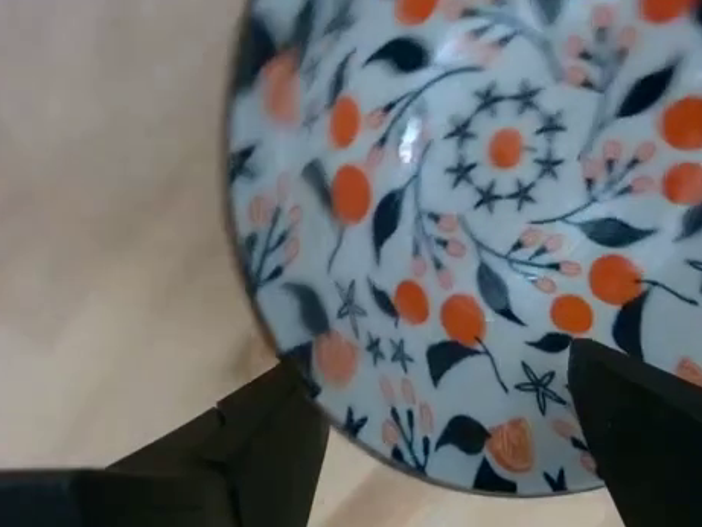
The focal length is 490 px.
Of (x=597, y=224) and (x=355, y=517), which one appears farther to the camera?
(x=355, y=517)

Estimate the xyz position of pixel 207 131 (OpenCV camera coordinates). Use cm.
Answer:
(-3.6, -3.3, 13.0)

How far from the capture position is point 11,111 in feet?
0.406

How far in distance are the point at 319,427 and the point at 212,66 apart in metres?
0.089

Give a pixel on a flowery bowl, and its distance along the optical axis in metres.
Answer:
(550,223), 0.130 metres

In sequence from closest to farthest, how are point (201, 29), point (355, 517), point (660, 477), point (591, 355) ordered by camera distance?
point (660, 477) < point (591, 355) < point (201, 29) < point (355, 517)

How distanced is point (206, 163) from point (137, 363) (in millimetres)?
64

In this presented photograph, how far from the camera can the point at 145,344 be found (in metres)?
0.150

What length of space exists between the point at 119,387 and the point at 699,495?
0.487 feet

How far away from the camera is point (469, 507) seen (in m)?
0.195

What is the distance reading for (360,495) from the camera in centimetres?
18.5

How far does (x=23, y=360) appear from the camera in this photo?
0.147 meters

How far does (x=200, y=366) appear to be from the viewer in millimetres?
154

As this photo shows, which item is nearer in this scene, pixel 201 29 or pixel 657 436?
pixel 657 436

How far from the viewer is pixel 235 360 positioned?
0.507ft

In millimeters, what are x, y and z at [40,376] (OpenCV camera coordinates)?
(-89, 33, 150)

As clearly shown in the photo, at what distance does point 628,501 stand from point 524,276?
6.4cm

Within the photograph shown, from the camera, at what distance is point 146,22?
0.396 feet
